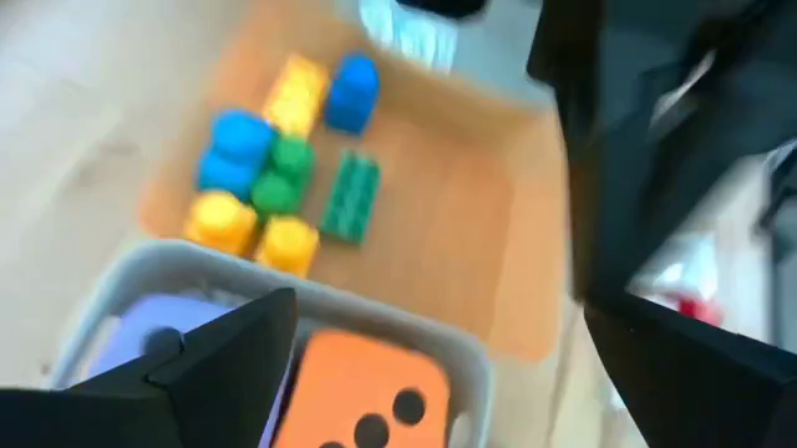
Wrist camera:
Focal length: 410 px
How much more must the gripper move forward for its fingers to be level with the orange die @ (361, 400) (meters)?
Looks like 0.045 meters.
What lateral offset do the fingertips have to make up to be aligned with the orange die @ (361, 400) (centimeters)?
Looks like 2.8 centimeters to the left.
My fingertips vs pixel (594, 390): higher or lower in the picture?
The fingertips are higher in the picture.
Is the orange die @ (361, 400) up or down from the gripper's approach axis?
Move the gripper down.
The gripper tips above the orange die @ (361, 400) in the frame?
Yes.
